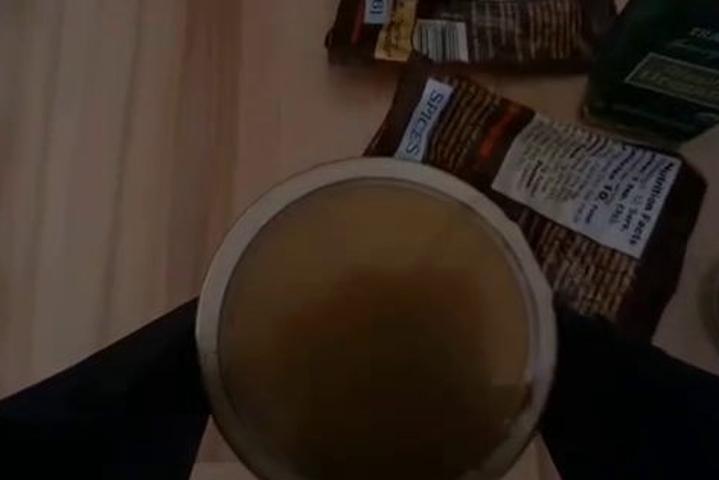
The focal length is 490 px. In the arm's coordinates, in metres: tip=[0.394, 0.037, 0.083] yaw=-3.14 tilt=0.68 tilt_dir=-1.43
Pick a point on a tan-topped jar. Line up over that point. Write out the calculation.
Tan-topped jar: at (377, 329)
Spot straight below the gripper: (370, 316)
Error right in the image ≈ 0.002 m
Error up in the image ≈ -0.006 m
Image right, in the arm's axes = (cos(yaw), sin(yaw)) = (cos(-3.14), sin(-3.14)) = (-1.000, -0.002)
Image up, in the arm's axes = (-sin(yaw), cos(yaw)) = (0.002, -1.000)
Move = error right · image right + error up · image up = 0.002 · (-1.000, -0.002) + (-0.006) · (0.002, -1.000) = (-0.002, 0.006) m
New position = tip + move = (0.394, 0.037) + (-0.002, 0.006) = (0.392, 0.043) m
Distance to move = √((-0.002)² + 0.006²) = 0.006 m
Lined up before the move (within 0.02 m)? 0.006 < 0.02, so yes
